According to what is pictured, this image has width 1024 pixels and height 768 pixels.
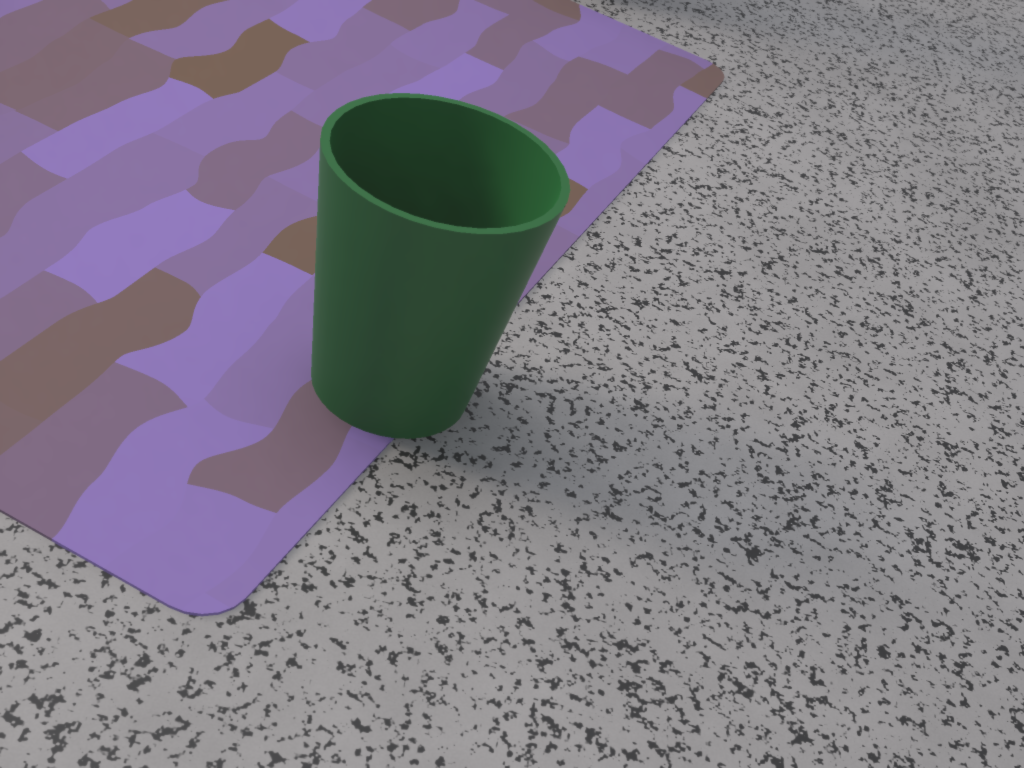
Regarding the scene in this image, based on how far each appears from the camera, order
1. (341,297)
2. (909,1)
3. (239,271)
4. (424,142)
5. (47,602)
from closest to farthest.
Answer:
(47,602)
(341,297)
(424,142)
(239,271)
(909,1)

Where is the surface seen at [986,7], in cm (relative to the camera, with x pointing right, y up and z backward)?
(32.7, 25.9, -98.5)

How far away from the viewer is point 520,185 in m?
0.49

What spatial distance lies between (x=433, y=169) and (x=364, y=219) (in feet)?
0.24

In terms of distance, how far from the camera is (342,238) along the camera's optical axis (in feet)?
1.46

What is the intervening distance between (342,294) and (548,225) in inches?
2.76

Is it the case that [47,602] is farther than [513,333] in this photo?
No

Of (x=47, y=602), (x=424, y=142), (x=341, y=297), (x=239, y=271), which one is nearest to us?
(x=47, y=602)

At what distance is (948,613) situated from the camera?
49.8cm

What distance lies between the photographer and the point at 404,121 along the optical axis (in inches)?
19.18

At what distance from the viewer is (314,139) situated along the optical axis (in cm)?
63.3

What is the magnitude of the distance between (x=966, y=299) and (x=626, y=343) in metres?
0.19

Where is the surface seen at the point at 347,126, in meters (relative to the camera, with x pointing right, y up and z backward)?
(-0.054, 0.084, -0.469)

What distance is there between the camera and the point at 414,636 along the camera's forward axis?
43.1 cm

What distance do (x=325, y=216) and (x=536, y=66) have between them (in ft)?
1.05

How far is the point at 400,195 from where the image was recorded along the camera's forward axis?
503mm

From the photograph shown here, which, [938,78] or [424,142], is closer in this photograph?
[424,142]

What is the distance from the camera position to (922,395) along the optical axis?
59.9 cm

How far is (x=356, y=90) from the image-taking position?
0.68m

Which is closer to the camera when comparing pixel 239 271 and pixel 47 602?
pixel 47 602

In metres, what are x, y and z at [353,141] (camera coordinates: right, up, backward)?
(-0.053, 0.081, -0.477)

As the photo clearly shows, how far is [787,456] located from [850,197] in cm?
22.3

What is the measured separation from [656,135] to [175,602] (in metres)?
0.39
